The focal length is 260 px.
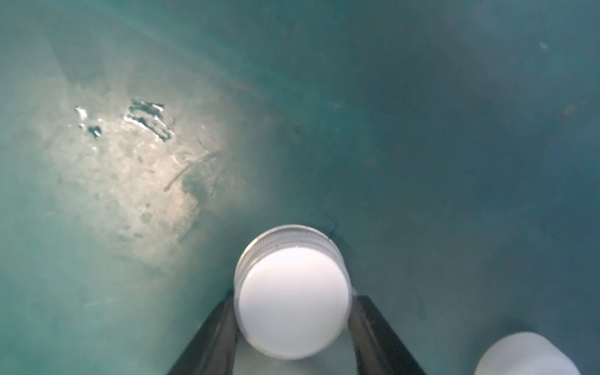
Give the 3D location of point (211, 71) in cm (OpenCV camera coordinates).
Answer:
(-2.9, -3.5, 8.1)

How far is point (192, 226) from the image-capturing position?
9.1cm

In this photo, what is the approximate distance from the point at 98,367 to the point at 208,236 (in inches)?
2.39

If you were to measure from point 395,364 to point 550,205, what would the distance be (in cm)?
9.4

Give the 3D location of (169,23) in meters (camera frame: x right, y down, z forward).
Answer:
(-0.040, -0.047, 0.076)

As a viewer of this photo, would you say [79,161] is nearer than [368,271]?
Yes

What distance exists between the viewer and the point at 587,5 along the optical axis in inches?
3.86

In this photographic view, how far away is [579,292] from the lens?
12.3 centimetres

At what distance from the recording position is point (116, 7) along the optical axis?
73 mm

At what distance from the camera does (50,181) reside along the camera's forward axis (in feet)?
0.26

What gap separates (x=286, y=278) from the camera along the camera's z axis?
0.283 feet

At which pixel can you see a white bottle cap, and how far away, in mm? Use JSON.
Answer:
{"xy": [294, 298], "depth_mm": 88}

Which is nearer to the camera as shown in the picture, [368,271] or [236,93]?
[236,93]

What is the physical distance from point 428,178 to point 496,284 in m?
0.05

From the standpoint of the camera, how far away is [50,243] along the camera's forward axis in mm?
85

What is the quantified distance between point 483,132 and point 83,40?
0.14 m

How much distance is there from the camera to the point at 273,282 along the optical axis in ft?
0.28
